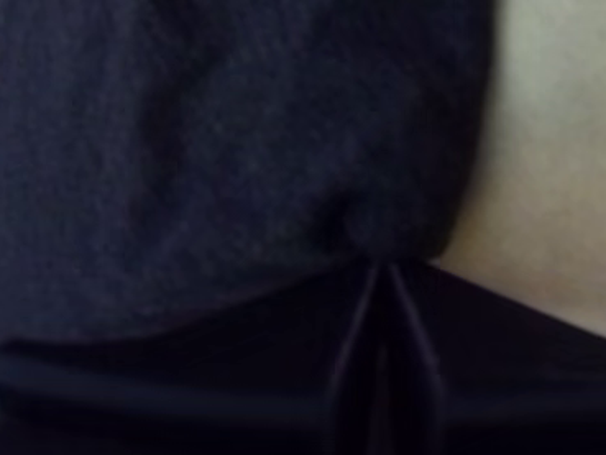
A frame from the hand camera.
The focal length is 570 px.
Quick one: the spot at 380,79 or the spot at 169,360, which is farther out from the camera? The spot at 380,79.
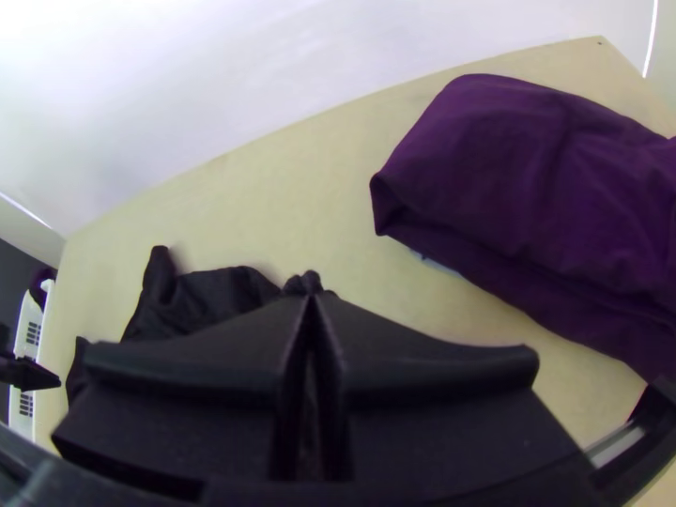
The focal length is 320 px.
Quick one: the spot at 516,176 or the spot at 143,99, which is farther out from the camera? The spot at 143,99.
